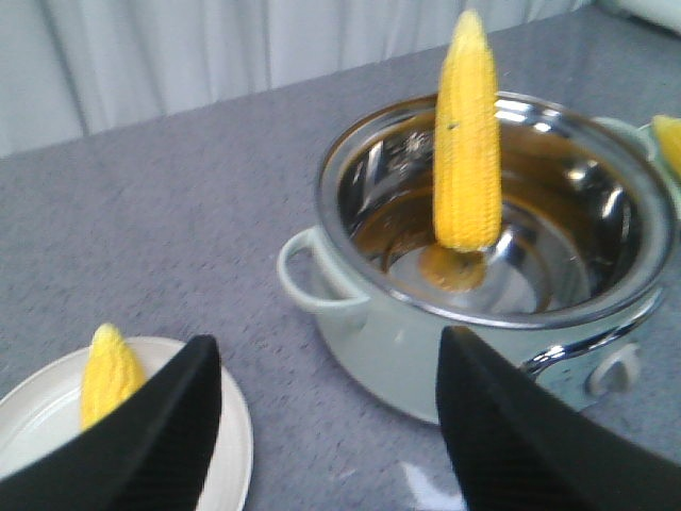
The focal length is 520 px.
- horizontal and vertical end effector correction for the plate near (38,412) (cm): left by 20.9 / down by 19.3
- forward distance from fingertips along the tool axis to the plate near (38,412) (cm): 21.2
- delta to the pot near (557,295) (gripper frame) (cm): right by 17.8 / down by 12.4 / forward by 25.5
